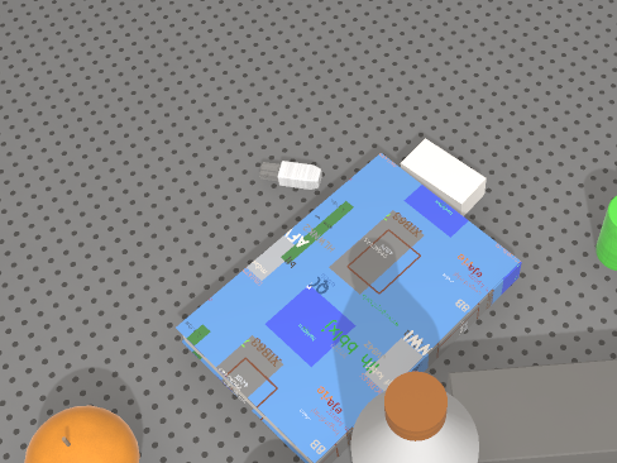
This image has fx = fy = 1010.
- Could you check if the book at (x=348, y=308) is closer to the camera than 100 cm? Reply YES or NO.
= YES
- Check: the spot at (x=433, y=268) nearer than 30 cm to camera? Reply YES or NO.
= NO
- Say the depth of the spot at (x=467, y=405). Report lengths in centimeters.
= 63.3
- Work out how far the spot at (x=347, y=248) is from the camera's viewpoint. Report lengths in centimeters.
= 72.2
